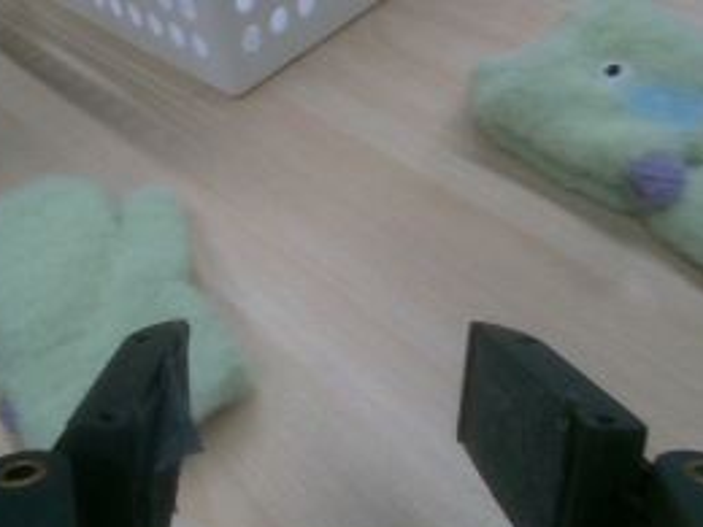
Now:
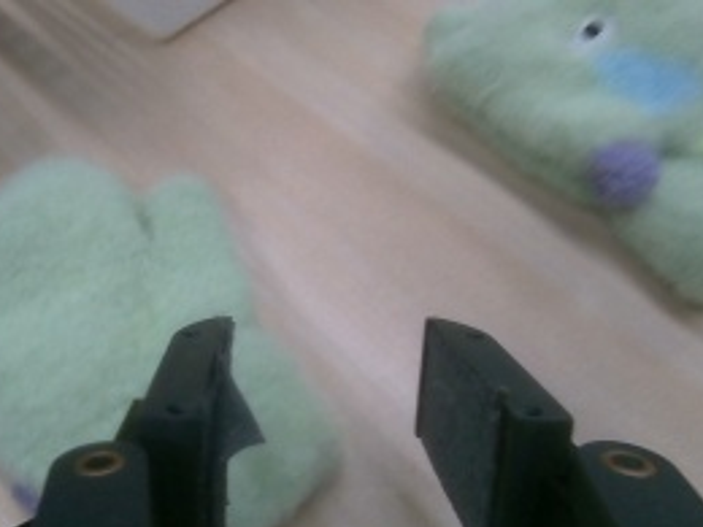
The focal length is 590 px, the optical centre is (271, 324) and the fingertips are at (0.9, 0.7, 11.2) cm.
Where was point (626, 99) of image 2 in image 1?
[651, 120]
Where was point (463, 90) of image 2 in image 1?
[510, 122]
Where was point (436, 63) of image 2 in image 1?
[485, 101]
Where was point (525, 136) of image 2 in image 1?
[568, 155]
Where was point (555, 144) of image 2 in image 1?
[595, 159]
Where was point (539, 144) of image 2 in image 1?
[580, 160]
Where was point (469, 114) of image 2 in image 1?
[515, 142]
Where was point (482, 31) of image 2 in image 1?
[523, 73]
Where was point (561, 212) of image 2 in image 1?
[602, 216]
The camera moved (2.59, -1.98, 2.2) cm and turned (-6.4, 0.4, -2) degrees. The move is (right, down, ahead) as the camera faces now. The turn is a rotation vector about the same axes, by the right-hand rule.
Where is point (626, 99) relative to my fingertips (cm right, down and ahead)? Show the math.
Same point in image 1: (651, 120)
Lens distortion: small
Corrected for the turn = (651, 120) rotated by (6.4, -0.4, 2) degrees = (671, 58)
Shift in x = 671 - 626 = 45 px
Pixels from centre = 671 - 271 = 400 px
Depth = (focal length * move right - pixels from centre * move ahead) / shift = (590 * 2.59 - 400 * 2.2) / 45 = (1528.1 - 880) / 45 = 648.1 / 45 = 14.4 cm
Right of the camera = (x - centre x) * depth / focal length = (626 - 271) * 14.4 / 590 = 8.7 cm
Down from the camera = (y - centre y) * depth / focal length = (99 - 324) * 14.4 / 590 = -5.5 cm
Offset = (right, down, depth) - fingertips = (8.7, -5.5, 14.4) - (0.9, 0.7, 11.2) = (7.8, -6.2, 3.2) cm
Between the fingers? no
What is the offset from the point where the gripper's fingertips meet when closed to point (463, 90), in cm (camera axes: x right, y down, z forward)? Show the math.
Same point in image 1: (510, 122)
Lens distortion: small
Corrected for the turn = (510, 122) rotated by (6.4, -0.4, 2) degrees = (524, 55)
Shift in x = 524 - 463 = 61 px
Pixels from centre = 524 - 271 = 253 px
Depth = (focal length * move right - pixels from centre * move ahead) / shift = (590 * 2.59 - 253 * 2.2) / 61 = (1528.1 - 556.6) / 61 = 971.5 / 61 = 15.9 cm
Right of the camera = (x - centre x) * depth / focal length = (463 - 271) * 15.9 / 590 = 5.2 cm
Down from the camera = (y - centre y) * depth / focal length = (90 - 324) * 15.9 / 590 = -6.3 cm
Offset = (right, down, depth) - fingertips = (5.2, -6.3, 15.9) - (0.9, 0.7, 11.2) = (4.3, -7.0, 4.7) cm
Between the fingers? no
